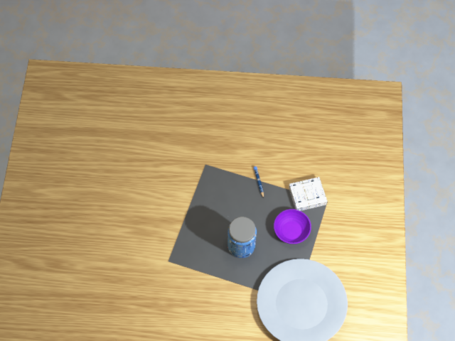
[request] Report the depth value at the plate at (302, 301). Report lengths in meters. A rough figure will do.
[reply] 2.3 m
[request] The jar at (242, 237) — depth? Report lengths in meters. A rough figure will do.
[reply] 2.3 m
[request] Find the depth of the box at (308, 194). Report lengths in meters. A rough figure will do.
[reply] 2.5 m
[request] Please determine how far apart the bowl at (292, 226) and the plate at (302, 301) are. Report lengths in meters. A rough figure will do.
[reply] 0.2 m
[request] What distance is the bowl at (292, 226) from the camera at? Report lengths in meters. A rough figure will do.
[reply] 2.4 m
[request] What's the distance from my viewpoint to pixel (50, 272)? Report lengths in meters. A rough figure will do.
[reply] 2.4 m
[request] Checking: how far is pixel (195, 231) from my camera right now? Report lengths in meters. A rough figure will do.
[reply] 2.4 m
[request] distance camera pixel (297, 193)
Report lengths in meters. A rough figure will do.
[reply] 2.5 m
